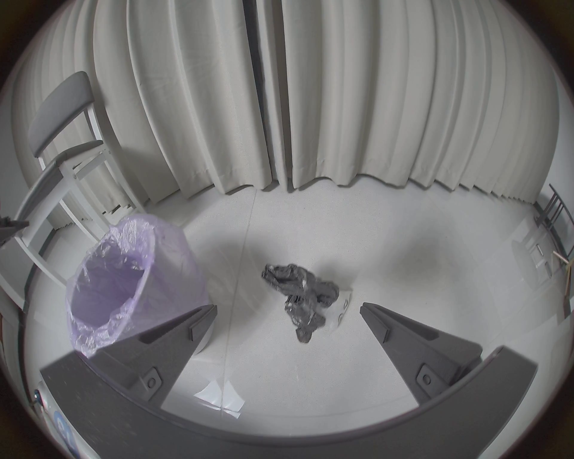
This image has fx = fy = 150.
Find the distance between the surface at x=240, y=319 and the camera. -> 0.315 meters
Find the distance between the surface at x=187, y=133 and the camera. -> 0.496 meters
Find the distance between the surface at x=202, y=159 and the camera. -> 0.603 meters
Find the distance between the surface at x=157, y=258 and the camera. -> 0.156 meters
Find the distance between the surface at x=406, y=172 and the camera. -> 0.521 meters
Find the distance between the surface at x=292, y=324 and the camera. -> 0.301 meters
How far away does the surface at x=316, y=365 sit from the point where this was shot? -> 0.240 meters
